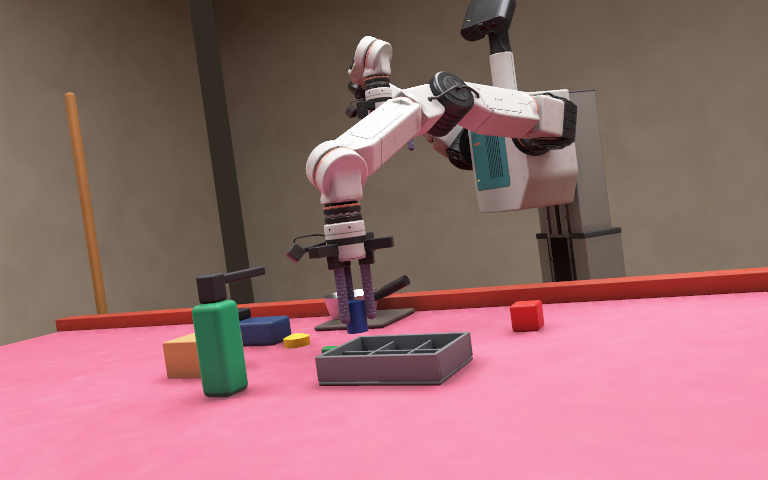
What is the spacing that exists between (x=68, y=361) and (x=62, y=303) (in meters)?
3.081

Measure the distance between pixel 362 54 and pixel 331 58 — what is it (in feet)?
13.212

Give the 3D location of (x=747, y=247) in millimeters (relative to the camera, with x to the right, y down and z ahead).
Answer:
(2352, 49, 4381)

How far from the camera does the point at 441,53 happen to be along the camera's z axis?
516.3 centimetres

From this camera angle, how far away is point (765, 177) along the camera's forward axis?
4.299 metres

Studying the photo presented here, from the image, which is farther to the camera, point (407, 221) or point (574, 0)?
point (407, 221)

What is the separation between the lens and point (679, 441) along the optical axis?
571 mm

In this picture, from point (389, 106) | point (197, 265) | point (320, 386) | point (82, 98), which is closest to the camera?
point (320, 386)

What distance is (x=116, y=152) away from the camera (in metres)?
4.689

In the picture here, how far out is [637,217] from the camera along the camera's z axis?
4658mm

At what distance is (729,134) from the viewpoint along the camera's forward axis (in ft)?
14.320

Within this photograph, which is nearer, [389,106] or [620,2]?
[389,106]

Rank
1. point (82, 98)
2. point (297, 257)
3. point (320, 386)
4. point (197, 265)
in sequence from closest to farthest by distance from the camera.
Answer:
1. point (320, 386)
2. point (297, 257)
3. point (82, 98)
4. point (197, 265)

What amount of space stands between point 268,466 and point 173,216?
473.0 centimetres

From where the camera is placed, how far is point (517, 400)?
0.744m

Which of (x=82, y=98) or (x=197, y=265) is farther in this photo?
(x=197, y=265)

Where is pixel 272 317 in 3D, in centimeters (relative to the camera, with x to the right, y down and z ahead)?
(-21.8, 15.1, 132.3)

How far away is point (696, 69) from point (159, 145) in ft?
12.437

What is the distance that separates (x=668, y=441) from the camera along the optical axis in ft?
1.884

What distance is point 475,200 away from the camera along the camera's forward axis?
5.156 meters

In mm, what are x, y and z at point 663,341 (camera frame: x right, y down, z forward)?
(380, 138, 921)

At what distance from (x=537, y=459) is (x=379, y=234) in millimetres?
4978

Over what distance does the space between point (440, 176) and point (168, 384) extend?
14.208ft
